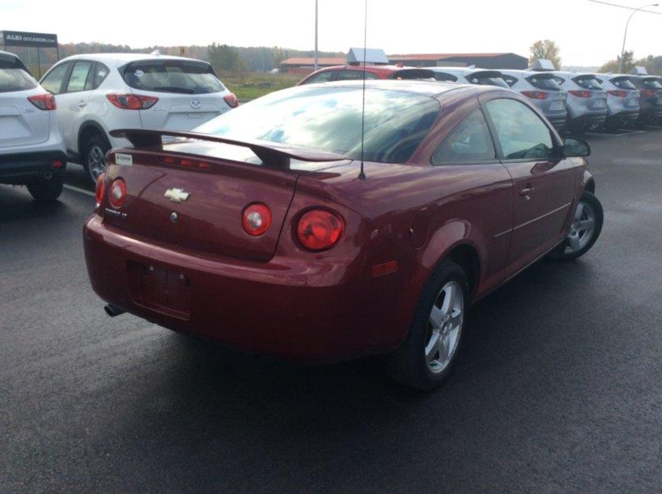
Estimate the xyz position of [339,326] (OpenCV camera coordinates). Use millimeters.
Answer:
(36, 331, 2820)

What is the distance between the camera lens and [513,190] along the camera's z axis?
4.00 metres

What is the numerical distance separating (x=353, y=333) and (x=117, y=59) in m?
6.59

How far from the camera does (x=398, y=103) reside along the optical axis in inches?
151

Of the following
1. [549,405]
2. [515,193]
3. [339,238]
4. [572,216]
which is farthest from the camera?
[572,216]

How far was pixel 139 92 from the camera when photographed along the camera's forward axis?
7934 millimetres

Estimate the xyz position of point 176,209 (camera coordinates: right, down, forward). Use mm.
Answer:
(-697, -171, 3066)

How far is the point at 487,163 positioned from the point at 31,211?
515 centimetres

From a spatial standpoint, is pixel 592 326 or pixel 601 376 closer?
pixel 601 376

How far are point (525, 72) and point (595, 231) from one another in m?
12.3

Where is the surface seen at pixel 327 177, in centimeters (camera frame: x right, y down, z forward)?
(-2, -30, 292)

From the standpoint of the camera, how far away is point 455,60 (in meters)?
69.1

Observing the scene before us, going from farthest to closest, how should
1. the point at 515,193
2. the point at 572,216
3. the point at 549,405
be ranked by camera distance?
the point at 572,216, the point at 515,193, the point at 549,405

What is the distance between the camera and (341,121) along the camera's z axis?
12.3 feet

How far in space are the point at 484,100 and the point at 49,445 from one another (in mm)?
3004

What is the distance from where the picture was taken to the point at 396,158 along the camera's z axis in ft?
11.0

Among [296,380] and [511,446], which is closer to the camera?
[511,446]

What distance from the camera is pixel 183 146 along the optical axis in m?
3.41

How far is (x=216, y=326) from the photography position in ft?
9.57

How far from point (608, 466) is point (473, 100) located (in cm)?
214

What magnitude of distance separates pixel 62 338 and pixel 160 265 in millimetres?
1285

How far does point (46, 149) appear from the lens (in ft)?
22.6
